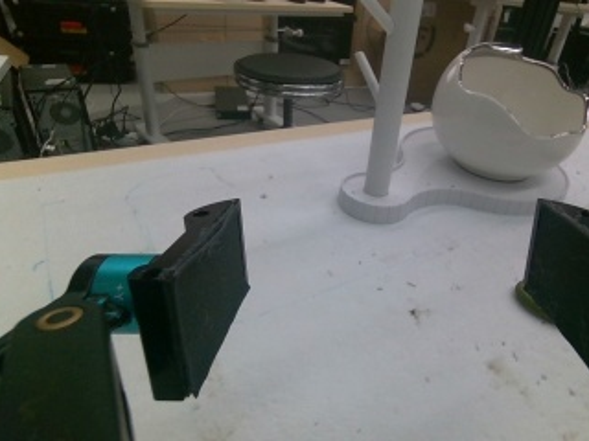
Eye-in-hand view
[request] I want to know how far the white post located at [376, 157] is from the camera. Answer in a sentence.
[reply] The white post located at [376, 157] appears at a camera distance of 0.303m.
[request] Tell me the width of the white bowl in the real world. Answer in a sentence.
[reply] The true width of the white bowl is 0.123m.
[request] Where along the depth axis is the white bowl, counting from the camera? Answer in a sentence.
[reply] From where the picture was taken, the white bowl is about 0.308m away.
